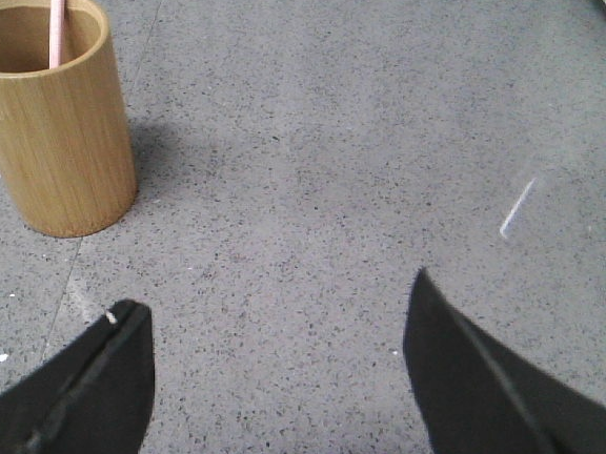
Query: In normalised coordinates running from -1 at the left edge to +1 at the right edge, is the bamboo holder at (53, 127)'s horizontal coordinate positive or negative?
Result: Negative
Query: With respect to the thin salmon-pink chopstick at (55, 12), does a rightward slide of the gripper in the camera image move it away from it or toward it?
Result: Away from it
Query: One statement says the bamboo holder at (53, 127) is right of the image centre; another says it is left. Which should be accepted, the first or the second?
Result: The second
